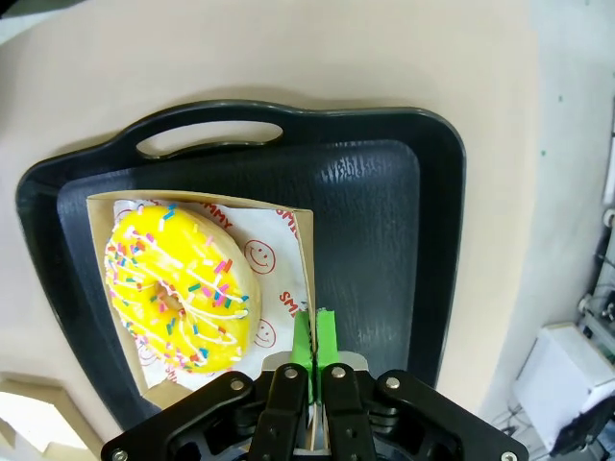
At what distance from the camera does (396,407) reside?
0.091 meters

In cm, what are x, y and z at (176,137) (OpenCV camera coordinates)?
(-7.7, -5.9, 18.8)

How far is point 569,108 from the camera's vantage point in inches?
39.94

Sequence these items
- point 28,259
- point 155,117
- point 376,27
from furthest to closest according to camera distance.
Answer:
point 28,259 → point 376,27 → point 155,117

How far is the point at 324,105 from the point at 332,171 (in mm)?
40

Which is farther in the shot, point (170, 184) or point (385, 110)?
point (170, 184)

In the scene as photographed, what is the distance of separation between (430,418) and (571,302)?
1935 millimetres

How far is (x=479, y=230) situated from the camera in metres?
0.234

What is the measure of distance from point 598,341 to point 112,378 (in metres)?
2.045

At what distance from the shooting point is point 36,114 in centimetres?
17.8

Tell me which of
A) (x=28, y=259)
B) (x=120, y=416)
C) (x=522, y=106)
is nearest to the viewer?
(x=522, y=106)

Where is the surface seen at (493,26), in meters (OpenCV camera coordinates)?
(0.121, -0.140, 0.176)

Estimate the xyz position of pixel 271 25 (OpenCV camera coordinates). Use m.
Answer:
(-0.021, -0.122, 0.174)

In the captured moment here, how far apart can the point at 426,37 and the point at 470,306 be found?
205 millimetres

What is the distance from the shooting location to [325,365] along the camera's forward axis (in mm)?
108

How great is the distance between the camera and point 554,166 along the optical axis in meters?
1.131

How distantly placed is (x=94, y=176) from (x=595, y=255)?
77.15 inches

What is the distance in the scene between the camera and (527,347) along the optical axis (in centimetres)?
153.6

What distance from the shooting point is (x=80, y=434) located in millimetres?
286

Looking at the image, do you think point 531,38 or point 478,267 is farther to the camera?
point 478,267

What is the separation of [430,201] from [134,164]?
186mm

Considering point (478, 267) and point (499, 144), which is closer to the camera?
point (499, 144)

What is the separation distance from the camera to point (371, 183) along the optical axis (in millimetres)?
211
